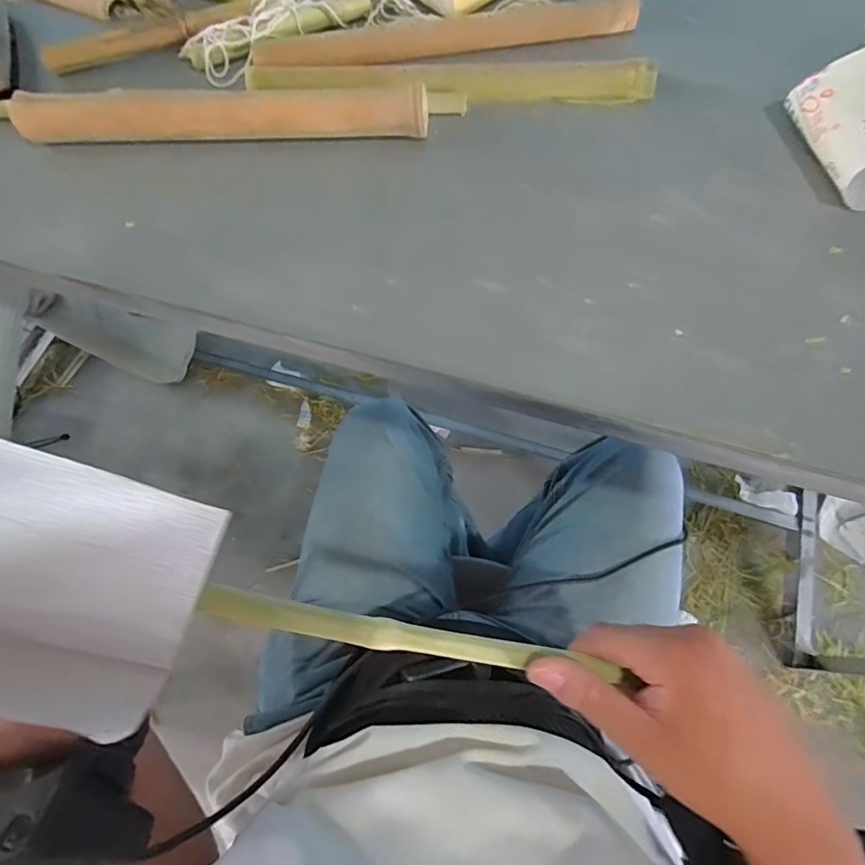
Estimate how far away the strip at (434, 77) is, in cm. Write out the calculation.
Edge pixels: (248, 87), (657, 79)
Actual size ≈ 34.5 cm
Size in the image = √((657 - 248)² + (87 - 79)²) = 409 px
Focal length ≈ 500 px
Distance = focal length · actual size / size in the image = 500 · 34.5 / 409 = 42.2 cm
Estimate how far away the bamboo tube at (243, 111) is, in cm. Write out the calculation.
Edge pixels: (10, 119), (428, 111)
Actual size ≈ 33.7 cm
Size in the image = √((428 - 10)² + (119 - 111)²) = 418 px
Distance = focal length · actual size / size in the image = 500 · 33.7 / 418 = 40.3 cm
